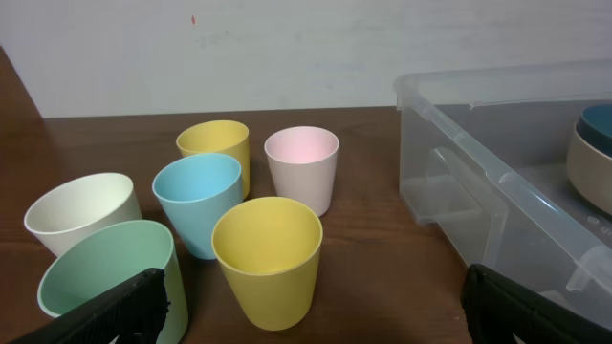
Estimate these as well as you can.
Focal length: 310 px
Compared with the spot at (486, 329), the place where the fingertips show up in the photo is higher.
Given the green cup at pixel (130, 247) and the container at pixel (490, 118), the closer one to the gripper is the green cup.
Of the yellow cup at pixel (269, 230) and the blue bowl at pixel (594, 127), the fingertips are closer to the yellow cup.
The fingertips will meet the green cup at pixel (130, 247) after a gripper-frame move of 13.3 cm to the left, 8.1 cm down and 11.3 cm forward.
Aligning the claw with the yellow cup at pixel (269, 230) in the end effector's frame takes 3.1 cm to the left and 8.1 cm down.
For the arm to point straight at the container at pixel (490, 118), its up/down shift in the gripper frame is 2.7 cm down.
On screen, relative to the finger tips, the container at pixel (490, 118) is higher.
